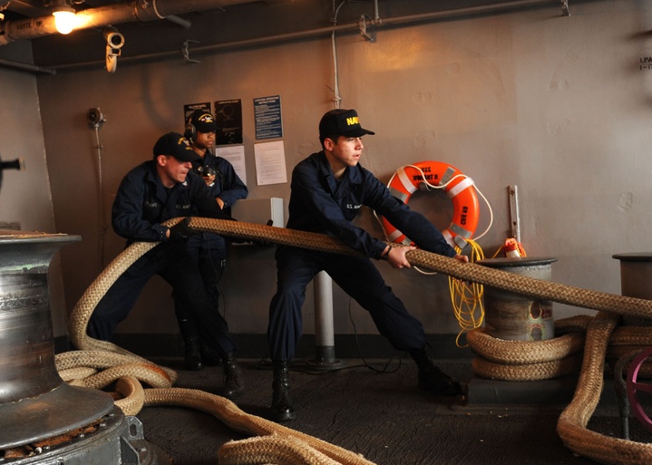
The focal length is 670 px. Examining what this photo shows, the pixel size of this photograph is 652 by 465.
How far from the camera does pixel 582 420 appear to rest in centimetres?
255

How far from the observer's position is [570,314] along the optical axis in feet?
14.0

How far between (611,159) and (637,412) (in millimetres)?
2333

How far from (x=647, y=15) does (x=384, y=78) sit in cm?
172

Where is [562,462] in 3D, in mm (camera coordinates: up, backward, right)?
(-815, -2328, 837)

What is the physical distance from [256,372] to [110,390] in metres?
0.98

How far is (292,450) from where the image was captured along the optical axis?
7.46 feet

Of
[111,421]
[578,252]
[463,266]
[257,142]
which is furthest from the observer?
[257,142]

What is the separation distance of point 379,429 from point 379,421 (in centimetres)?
11

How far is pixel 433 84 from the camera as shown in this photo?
4.56 m

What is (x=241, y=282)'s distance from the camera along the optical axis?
16.9 feet

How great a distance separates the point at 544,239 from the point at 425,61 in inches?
57.0

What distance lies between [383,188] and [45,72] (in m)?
3.40

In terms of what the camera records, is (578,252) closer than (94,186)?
Yes

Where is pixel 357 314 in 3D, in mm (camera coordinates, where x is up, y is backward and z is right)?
(-583, -4808, 229)

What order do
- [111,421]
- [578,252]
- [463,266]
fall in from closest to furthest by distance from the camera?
[111,421] → [463,266] → [578,252]

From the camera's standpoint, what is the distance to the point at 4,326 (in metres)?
2.32

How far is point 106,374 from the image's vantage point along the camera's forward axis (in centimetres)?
368

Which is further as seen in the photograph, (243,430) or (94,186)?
(94,186)

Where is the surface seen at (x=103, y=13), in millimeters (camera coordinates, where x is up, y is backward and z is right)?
(1482, -4681, -1493)

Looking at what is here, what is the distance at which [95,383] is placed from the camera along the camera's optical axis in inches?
143

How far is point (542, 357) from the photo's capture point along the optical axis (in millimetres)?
3054

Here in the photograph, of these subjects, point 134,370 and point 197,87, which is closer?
point 134,370
